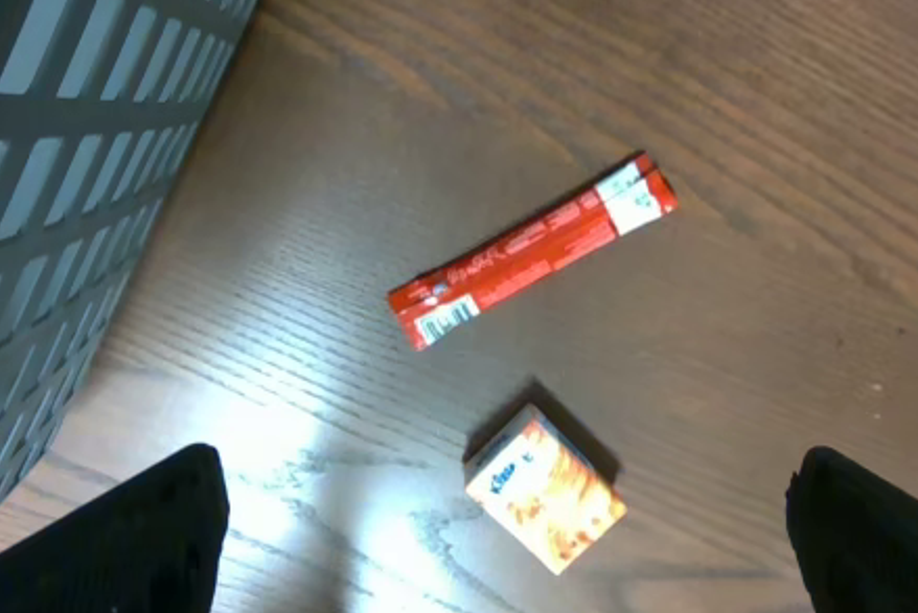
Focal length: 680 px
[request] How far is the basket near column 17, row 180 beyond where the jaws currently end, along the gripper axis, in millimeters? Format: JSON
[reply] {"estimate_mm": 70}
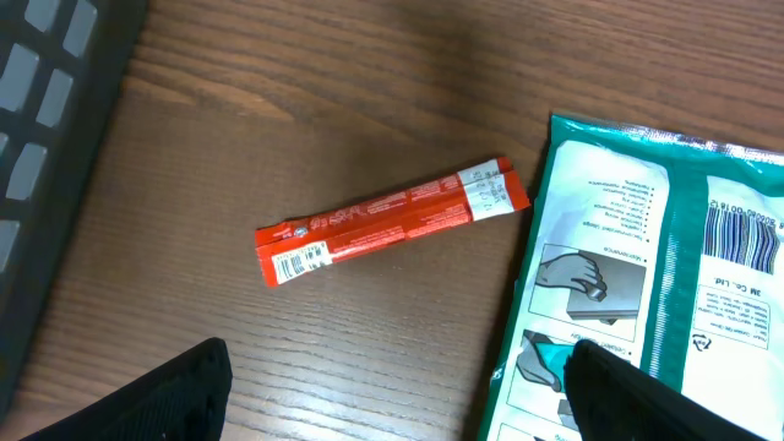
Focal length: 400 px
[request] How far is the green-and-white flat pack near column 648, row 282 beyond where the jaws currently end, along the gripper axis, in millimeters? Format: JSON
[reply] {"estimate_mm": 94}
